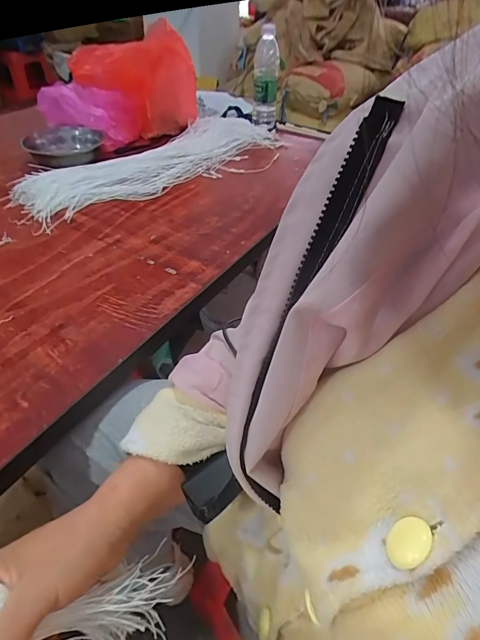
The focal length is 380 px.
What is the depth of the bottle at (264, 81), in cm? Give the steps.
Edges: (268, 22), (264, 124)
Actual span ≈ 25.8 cm
Apparent span = √((268 - 264)² + (124 - 22)²) = 102 px
Depth = focal length · actual span / apparent span = 380 · 25.8 / 102 = 96.1 cm
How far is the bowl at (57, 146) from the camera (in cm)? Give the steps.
Edges: (21, 144), (103, 136)
Actual span ≈ 16.9 cm
Apparent span = √((103 - 21)² + (144 - 136)²) = 82 px
Depth = focal length · actual span / apparent span = 380 · 16.9 / 82 = 78.3 cm
